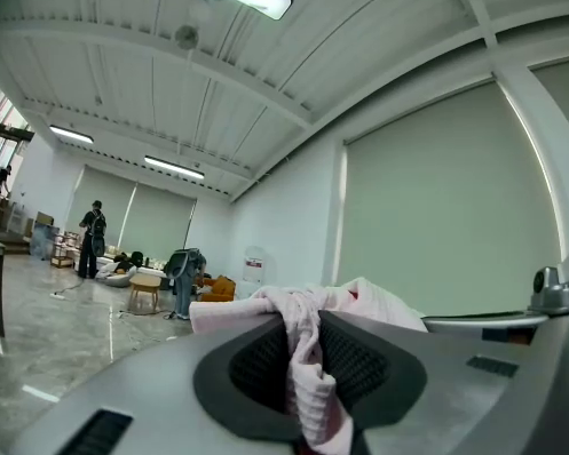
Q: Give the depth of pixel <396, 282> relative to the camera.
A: approx. 0.98 m
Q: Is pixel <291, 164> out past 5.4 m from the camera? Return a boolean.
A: false
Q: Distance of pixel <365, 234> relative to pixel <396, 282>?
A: approx. 0.45 m
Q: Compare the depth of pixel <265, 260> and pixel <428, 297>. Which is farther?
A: pixel <265, 260>
